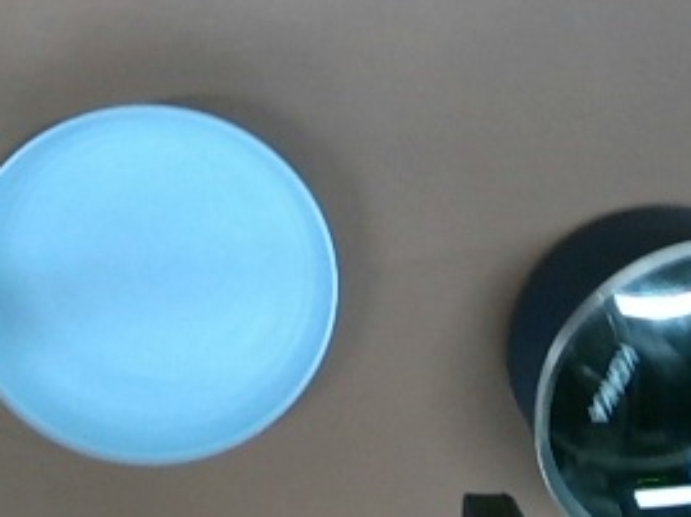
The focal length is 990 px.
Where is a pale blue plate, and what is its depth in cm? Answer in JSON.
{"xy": [147, 267], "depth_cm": 53.4}
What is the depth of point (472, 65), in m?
0.509
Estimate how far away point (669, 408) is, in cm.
44.2
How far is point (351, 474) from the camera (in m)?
0.556
